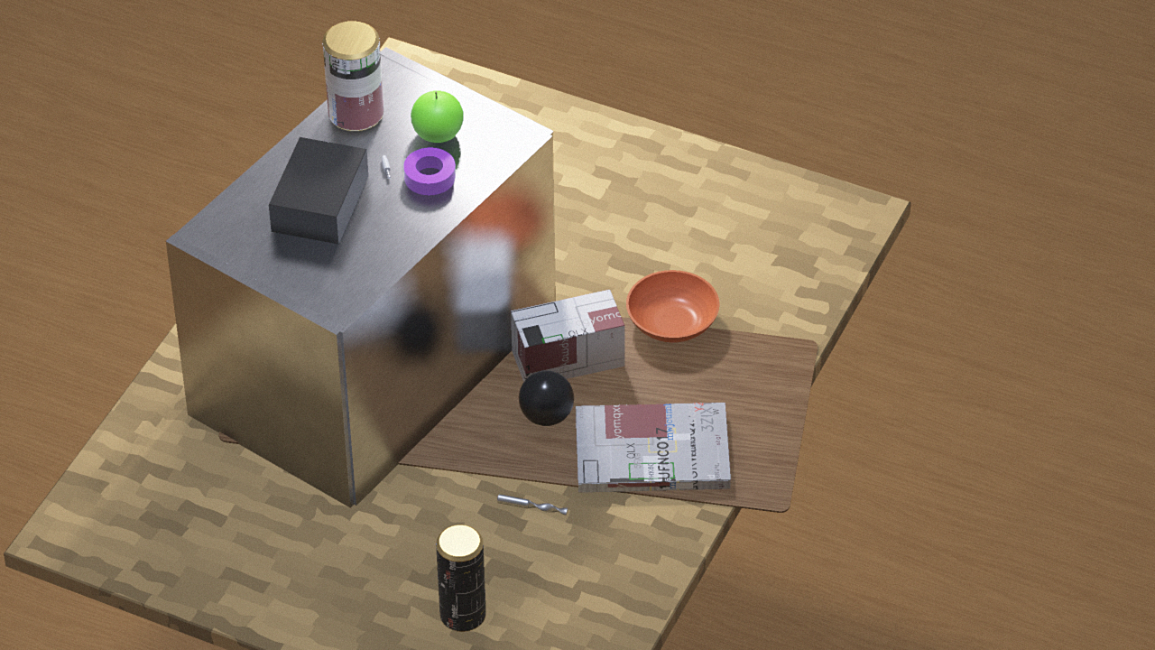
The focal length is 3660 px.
Query: How far does the camera sit from the can located at (x=461, y=578)? Roughly is fine.
Result: Approximately 4.1m.
Query: At what distance from the camera does the box located at (x=569, y=336) appear? Roughly is fine.
Result: Approximately 4.4m.
Query: please estimate depth for the surface at (x=53, y=70)
Roughly is fine.
Result: The surface at (x=53, y=70) sits about 6.0m away.
Query: What distance is the surface at (x=386, y=233) from the camera at? Roughly is fine.
Result: Its depth is about 4.2m.
Query: Can you tell if the surface at (x=580, y=491) is closer to the camera than the surface at (x=45, y=109)?
Result: yes
Query: Give me the range from the camera to the surface at (x=195, y=344). Roughly is fine.
Result: The depth is 4.3m.
Query: What's the range from the camera to the surface at (x=376, y=468)? Roughly is fine.
Result: Estimated at 4.3m.
Query: i need the depth for the surface at (x=394, y=414)
Roughly is fine.
Result: Around 4.3m.
